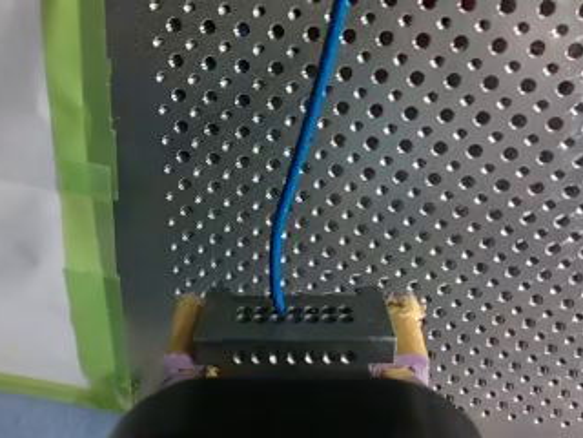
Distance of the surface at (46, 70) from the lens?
approximately 32.8 cm
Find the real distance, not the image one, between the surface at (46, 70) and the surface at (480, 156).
approximately 26.1 cm
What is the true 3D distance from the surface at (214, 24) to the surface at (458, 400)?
approximately 32.1 cm
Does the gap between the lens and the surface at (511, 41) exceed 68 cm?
no
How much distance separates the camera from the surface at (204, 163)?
approximately 35.6 cm
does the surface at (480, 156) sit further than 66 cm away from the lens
no
